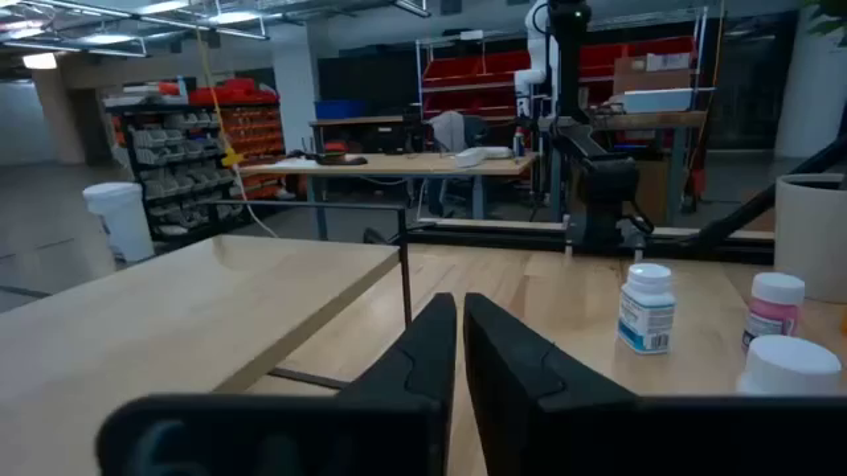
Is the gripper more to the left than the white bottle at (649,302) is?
Yes.
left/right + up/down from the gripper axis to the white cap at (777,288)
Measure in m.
Right: 0.315 metres, down: 0.120 metres.
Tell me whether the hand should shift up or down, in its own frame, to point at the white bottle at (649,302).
Down.
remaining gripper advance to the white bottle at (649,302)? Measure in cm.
27.9 centimetres.
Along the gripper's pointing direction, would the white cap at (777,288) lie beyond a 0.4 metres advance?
No.
